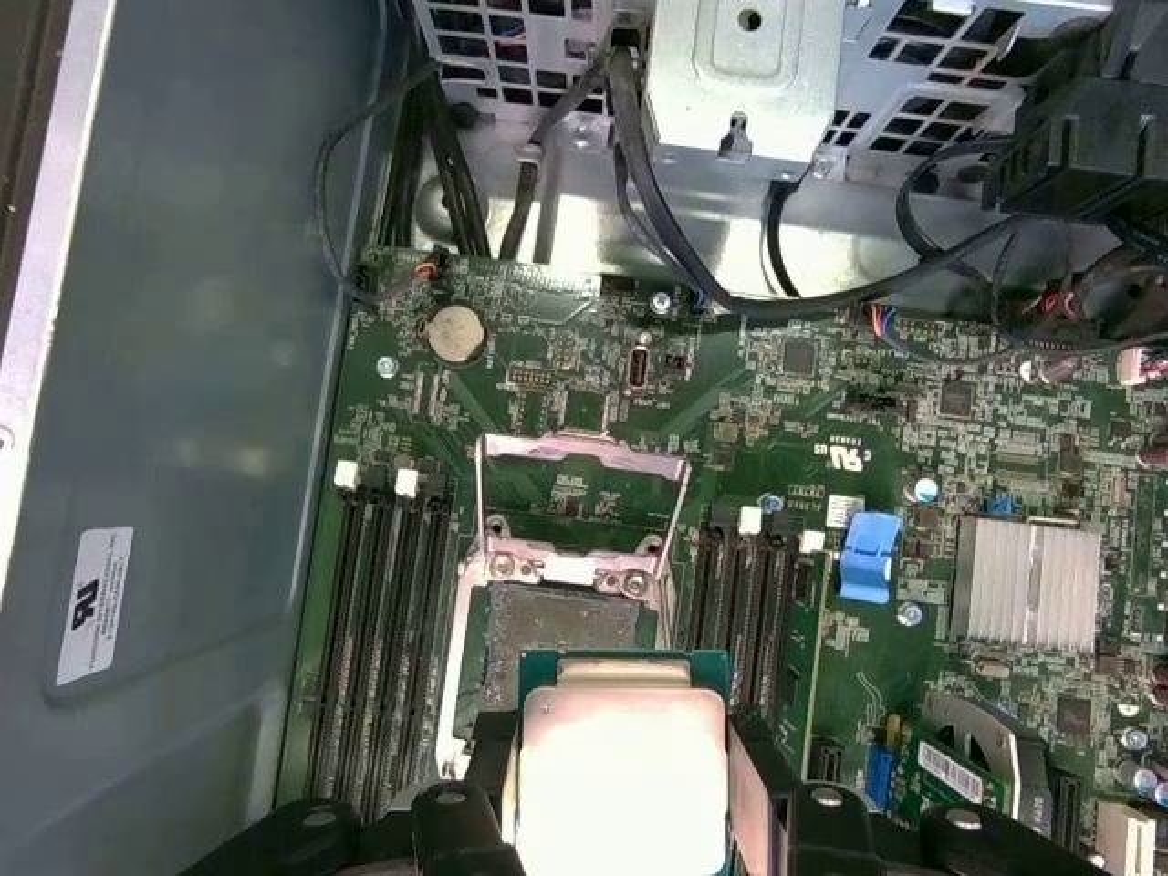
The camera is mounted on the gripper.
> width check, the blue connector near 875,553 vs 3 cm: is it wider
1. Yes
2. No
2.
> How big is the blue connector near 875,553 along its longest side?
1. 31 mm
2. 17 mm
1.
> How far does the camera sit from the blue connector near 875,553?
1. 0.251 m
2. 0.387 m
1.
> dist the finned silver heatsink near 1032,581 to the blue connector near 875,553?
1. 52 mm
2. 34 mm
1.
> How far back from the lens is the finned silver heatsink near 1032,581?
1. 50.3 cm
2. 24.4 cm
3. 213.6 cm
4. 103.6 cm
2.
